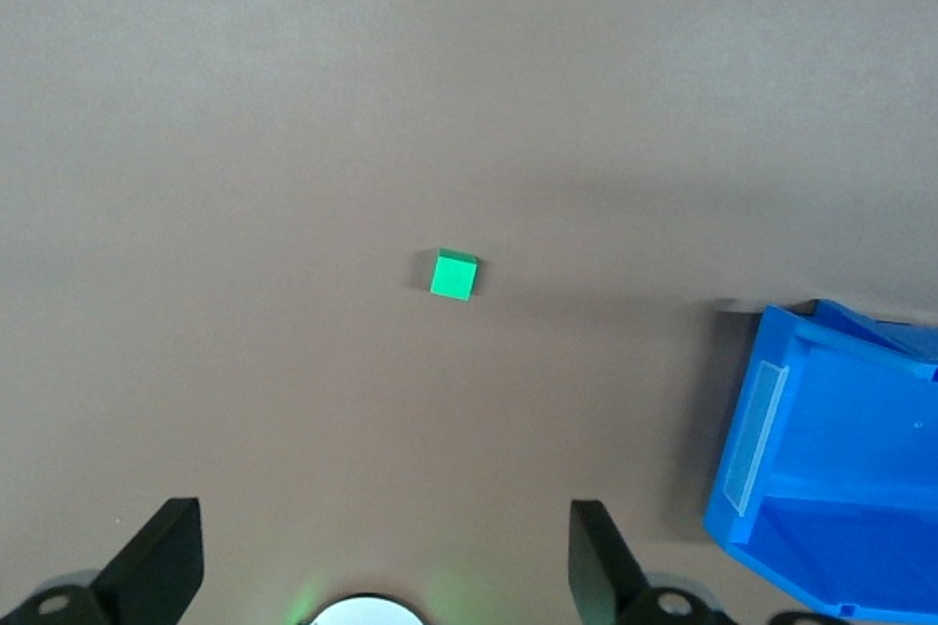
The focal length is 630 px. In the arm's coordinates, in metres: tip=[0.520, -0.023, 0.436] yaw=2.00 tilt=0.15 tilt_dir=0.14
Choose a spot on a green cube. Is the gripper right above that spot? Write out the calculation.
Green cube: at (456, 265)
Going straight down, the gripper lands at: (434, 267)
Gap right in the image ~ 0.020 m
Gap up in the image ~ 0.002 m
Image right, in the arm's axes = (cos(yaw), sin(yaw)) = (cos(2.00), sin(2.00)) = (-0.416, 0.909)
Image up, in the arm's axes = (-sin(yaw), cos(yaw)) = (-0.909, -0.416)
Move = gap right * image right + gap up * image up = 0.020 * (-0.416, 0.909) + 0.002 * (-0.909, -0.416) = (-0.010, 0.017) m
Target = tip + move = (0.520, -0.023) + (-0.010, 0.017) = (0.510, -0.006) m
Length of the move = sqrt((-0.010)**2 + 0.017**2) = 0.01972 m
Lined up (within 0.02 m)? 0.01972 < 0.02, so yes
